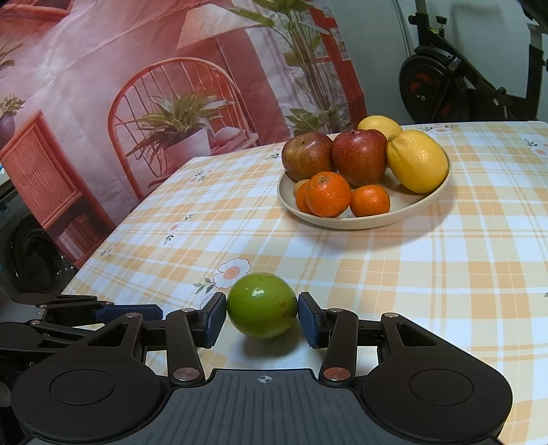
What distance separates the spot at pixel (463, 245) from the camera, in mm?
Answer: about 154 millimetres
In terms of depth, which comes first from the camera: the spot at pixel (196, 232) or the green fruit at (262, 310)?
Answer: the green fruit at (262, 310)
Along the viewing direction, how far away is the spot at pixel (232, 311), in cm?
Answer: about 14.0 centimetres
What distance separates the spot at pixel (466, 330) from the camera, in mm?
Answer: about 111 millimetres
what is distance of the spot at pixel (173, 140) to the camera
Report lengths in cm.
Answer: about 67.5 centimetres
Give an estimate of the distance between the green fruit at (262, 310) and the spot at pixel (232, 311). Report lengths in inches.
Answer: about 0.7 inches
